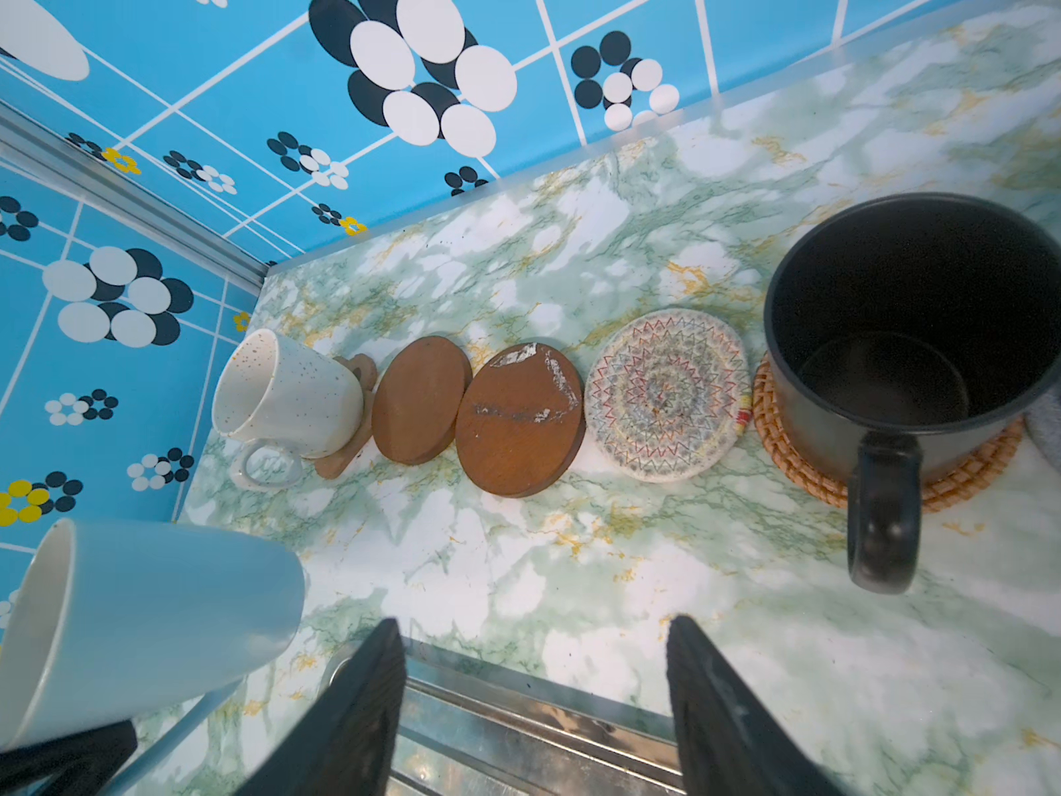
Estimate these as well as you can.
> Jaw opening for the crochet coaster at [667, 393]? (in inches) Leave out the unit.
3.9
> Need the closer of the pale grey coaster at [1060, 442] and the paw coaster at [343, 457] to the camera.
pale grey coaster
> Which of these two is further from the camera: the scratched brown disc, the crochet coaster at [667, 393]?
scratched brown disc
